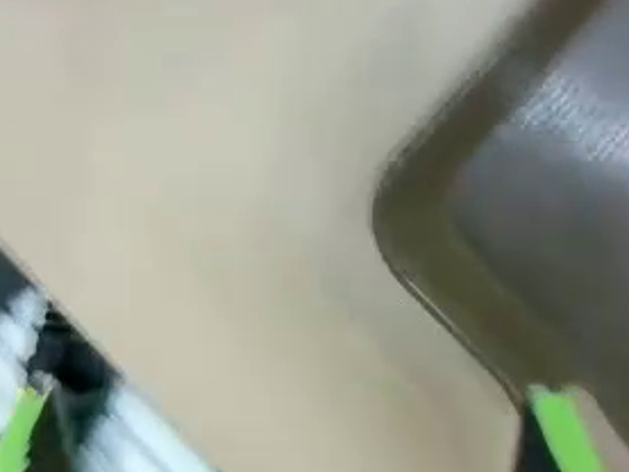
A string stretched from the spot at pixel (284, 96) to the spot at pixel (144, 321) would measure 11 cm.
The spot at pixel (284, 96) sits 31 cm from the camera.
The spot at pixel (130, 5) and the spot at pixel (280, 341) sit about 15 cm from each other.
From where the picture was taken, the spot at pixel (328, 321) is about 32 cm away.
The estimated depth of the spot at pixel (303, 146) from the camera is 31 cm.
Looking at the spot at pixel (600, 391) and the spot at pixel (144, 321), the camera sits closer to the spot at pixel (600, 391).
